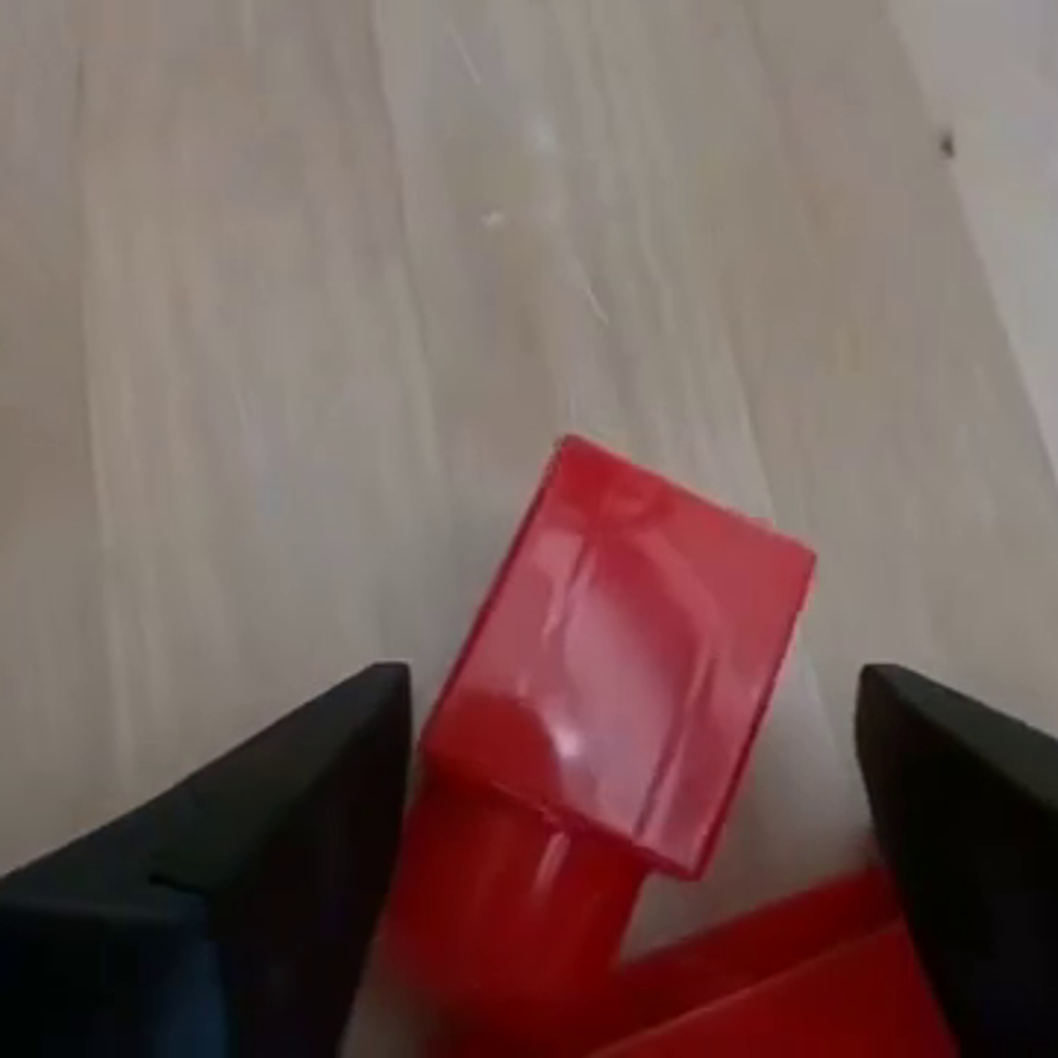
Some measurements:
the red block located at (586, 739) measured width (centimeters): 2.8
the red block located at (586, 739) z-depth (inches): 3.5
